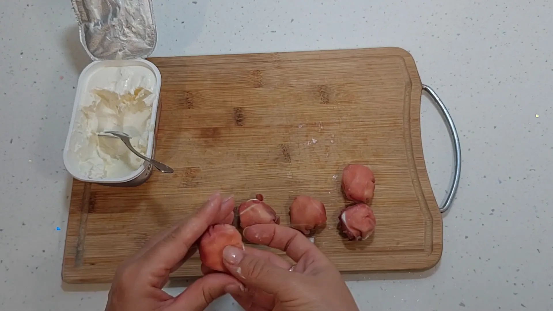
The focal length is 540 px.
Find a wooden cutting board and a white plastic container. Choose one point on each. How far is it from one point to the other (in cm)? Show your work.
Wooden cutting board: pixel (275, 155), depth ≈ 56.0 cm
White plastic container: pixel (153, 130), depth ≈ 51.6 cm
Difference across the image ≈ 11.9 cm
Depth difference = 56.0 − 51.6 = 4.4 cm
Straight-line distance = √(difference across the image² + depth difference²) = √(11.9² + 4.4²) = 12.7 cm
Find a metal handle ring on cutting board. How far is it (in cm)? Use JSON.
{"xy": [454, 144], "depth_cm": 57.5}
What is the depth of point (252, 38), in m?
0.639
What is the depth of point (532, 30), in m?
0.640
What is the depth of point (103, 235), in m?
0.540
